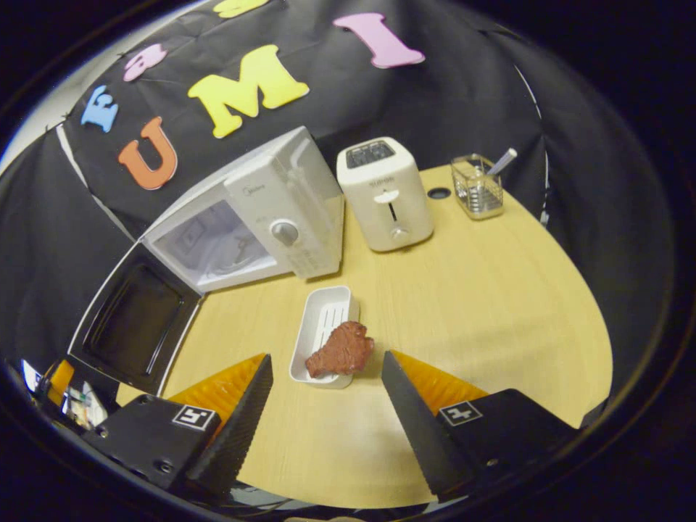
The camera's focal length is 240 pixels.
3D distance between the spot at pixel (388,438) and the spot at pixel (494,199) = 46.7 cm
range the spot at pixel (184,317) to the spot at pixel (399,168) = 56.8 cm
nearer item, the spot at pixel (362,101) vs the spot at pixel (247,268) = the spot at pixel (247,268)
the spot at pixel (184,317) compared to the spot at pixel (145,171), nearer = the spot at pixel (184,317)
